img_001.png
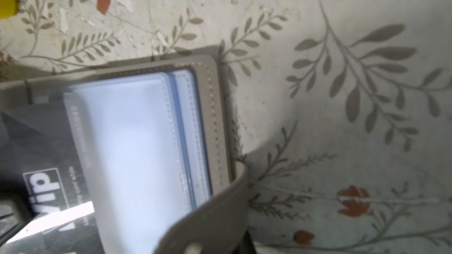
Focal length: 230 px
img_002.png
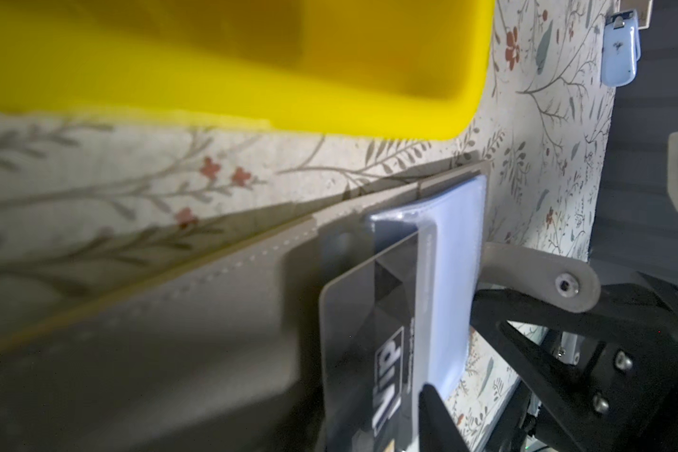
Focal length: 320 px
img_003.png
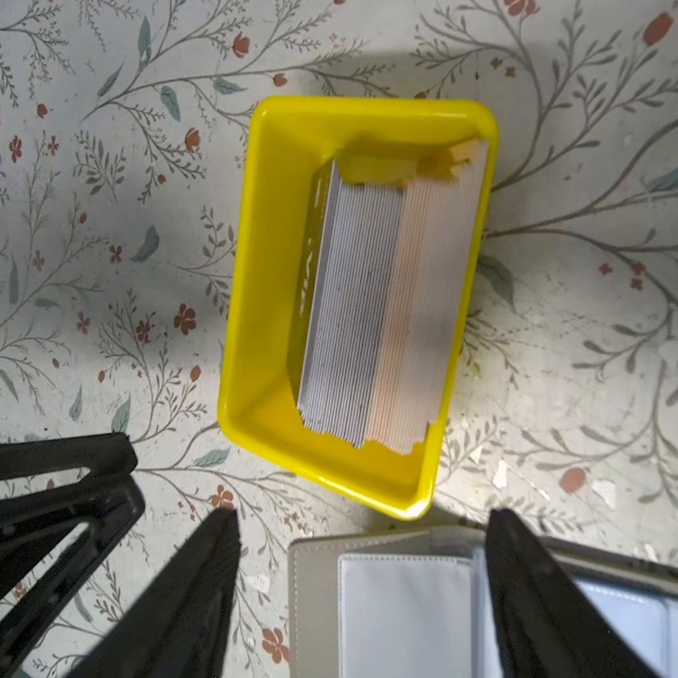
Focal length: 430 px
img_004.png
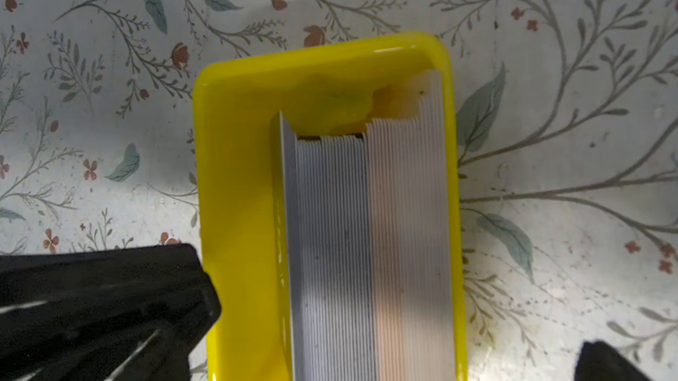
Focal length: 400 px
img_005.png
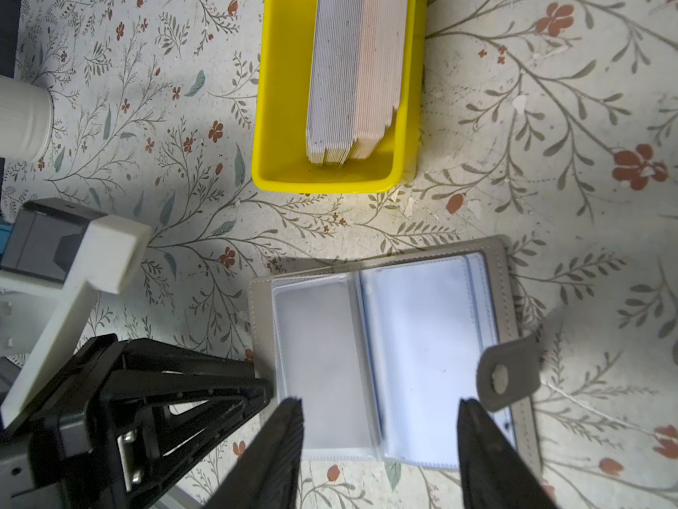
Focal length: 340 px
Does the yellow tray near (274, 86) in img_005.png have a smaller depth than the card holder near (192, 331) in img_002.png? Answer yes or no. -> no
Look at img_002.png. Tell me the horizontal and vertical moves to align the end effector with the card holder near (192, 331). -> left 0.036 m and up 0.039 m
